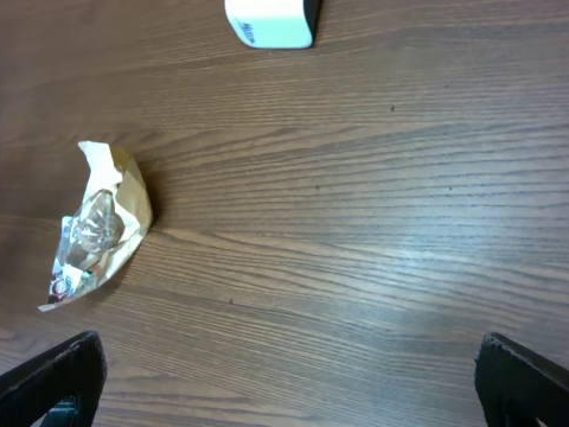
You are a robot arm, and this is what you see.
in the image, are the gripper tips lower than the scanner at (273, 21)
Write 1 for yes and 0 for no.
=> 1
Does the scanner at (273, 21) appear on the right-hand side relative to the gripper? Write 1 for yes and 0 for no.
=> 0
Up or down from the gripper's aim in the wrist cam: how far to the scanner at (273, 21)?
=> 3.4 inches up
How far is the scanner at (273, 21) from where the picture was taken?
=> around 15.6 inches
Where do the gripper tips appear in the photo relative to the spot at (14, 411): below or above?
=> above
